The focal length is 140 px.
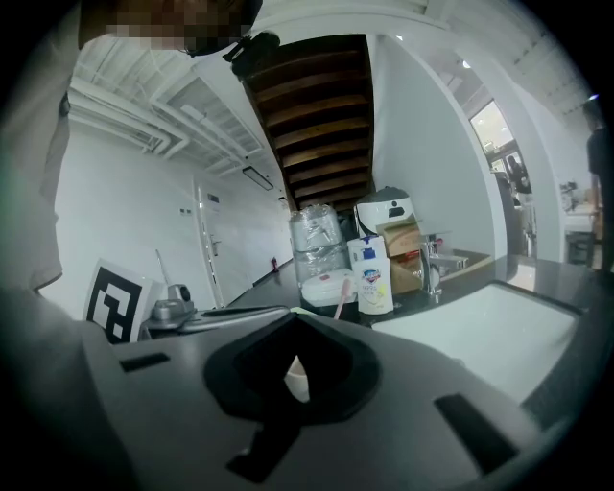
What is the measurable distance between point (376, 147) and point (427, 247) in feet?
6.157

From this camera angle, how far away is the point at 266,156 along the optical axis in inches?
96.50

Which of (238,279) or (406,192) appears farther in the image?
(238,279)

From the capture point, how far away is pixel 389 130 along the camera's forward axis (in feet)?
3.867

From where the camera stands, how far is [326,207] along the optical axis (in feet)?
4.647

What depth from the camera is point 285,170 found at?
1.856m

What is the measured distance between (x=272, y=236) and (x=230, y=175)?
1.954 metres

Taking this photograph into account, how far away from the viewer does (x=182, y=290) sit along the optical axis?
0.442 ft

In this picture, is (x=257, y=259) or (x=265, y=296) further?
(x=257, y=259)

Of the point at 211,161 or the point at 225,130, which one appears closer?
the point at 225,130

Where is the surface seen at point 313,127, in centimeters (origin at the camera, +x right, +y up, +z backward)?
(9.4, 138.8, -142.9)

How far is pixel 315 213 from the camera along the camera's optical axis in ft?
4.656

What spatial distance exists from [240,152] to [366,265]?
253.2 centimetres

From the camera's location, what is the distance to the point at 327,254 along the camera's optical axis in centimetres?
142.4

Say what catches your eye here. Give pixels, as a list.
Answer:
- cup (295, 375)
- toothbrush (343, 298)

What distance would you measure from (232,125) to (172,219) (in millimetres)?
1510

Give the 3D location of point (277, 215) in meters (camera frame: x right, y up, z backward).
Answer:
(-0.787, 0.849, -4.060)

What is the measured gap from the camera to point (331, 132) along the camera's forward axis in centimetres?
143.9
